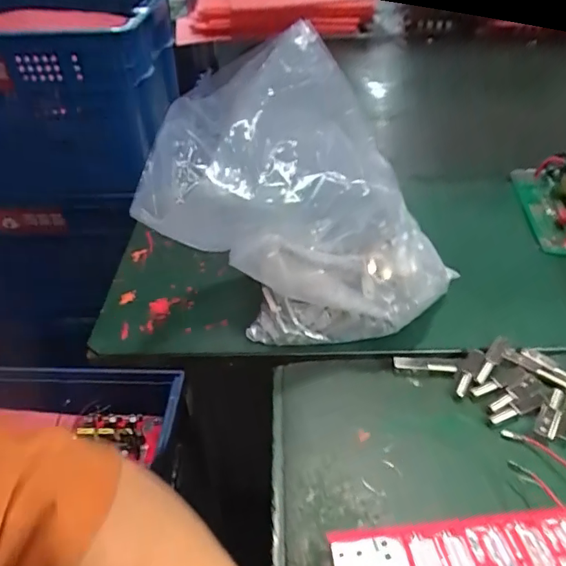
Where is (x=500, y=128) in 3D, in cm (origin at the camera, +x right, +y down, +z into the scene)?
(64.8, -46.1, 144.4)

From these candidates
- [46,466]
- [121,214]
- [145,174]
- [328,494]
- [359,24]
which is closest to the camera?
[46,466]

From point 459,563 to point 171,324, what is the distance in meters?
0.303

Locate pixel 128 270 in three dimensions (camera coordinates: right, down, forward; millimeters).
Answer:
(-170, -14, 534)

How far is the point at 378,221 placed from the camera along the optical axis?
1.287 ft

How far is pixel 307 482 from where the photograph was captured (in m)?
0.346

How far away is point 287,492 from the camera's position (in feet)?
1.117

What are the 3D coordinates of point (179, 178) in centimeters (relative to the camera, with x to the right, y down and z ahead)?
(-8.8, -8.8, 41.0)

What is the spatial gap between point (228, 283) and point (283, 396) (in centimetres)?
14.6

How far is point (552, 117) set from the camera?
53.09 inches

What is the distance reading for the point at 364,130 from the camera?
0.395 metres

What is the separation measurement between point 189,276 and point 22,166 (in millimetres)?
654

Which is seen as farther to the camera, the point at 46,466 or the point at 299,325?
the point at 299,325

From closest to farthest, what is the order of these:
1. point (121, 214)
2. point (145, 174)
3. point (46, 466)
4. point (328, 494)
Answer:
point (46, 466) < point (328, 494) < point (145, 174) < point (121, 214)

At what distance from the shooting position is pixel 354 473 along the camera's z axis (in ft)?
1.146

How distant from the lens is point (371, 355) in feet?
1.418

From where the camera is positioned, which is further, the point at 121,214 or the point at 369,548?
the point at 121,214

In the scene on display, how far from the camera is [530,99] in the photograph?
4.384ft

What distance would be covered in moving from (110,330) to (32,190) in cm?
69.6

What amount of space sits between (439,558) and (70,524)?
19.7 cm

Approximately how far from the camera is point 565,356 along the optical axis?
422 mm

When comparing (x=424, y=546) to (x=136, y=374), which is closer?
(x=424, y=546)

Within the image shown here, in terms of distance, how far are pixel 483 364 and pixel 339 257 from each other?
0.153m
